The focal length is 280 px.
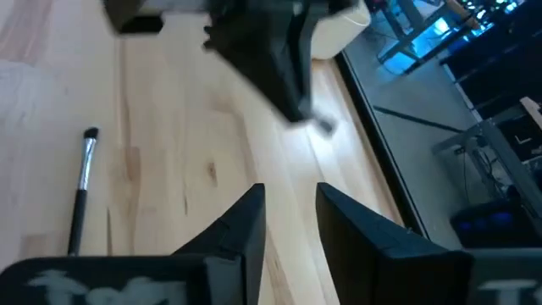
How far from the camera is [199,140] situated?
0.259 m

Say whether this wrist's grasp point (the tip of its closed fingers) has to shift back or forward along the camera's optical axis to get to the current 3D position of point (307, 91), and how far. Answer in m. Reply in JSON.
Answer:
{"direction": "forward", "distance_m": 0.083}

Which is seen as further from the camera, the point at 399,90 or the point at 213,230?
the point at 399,90

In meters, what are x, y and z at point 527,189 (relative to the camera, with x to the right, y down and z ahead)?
(1.932, 0.298, 2.041)

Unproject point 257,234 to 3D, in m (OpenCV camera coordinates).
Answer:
(-0.003, 0.023, 0.076)

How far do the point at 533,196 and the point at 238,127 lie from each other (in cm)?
263.7

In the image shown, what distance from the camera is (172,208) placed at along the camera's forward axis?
0.216 meters

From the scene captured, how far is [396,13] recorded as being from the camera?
3.148 m

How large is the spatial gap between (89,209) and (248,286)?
16.7 centimetres

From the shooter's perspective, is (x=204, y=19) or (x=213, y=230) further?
(x=204, y=19)

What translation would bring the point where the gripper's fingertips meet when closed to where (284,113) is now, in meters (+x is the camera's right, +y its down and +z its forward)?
(-0.001, -0.043, 0.076)

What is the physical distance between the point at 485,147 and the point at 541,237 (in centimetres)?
101.1

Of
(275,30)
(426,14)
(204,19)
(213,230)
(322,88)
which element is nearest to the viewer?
(213,230)

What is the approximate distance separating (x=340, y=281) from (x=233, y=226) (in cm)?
3.8

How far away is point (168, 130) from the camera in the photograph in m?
0.246

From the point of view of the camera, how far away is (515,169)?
2.133m

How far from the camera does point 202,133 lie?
26.5 cm

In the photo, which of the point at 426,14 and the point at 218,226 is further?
the point at 426,14

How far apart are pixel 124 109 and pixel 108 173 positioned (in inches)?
2.32

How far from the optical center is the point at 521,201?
1932 mm

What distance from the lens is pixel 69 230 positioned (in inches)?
6.82

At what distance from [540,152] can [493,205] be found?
676 mm

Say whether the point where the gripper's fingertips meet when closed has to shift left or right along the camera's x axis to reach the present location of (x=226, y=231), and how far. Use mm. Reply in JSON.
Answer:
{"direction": "left", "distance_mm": 21}

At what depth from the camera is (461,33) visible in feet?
9.759

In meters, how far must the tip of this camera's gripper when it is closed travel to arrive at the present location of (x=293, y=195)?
0.187

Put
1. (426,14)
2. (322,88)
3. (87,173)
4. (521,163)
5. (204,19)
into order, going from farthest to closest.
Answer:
(426,14), (521,163), (322,88), (204,19), (87,173)

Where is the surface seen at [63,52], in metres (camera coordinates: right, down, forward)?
(-0.170, -0.081, 0.225)
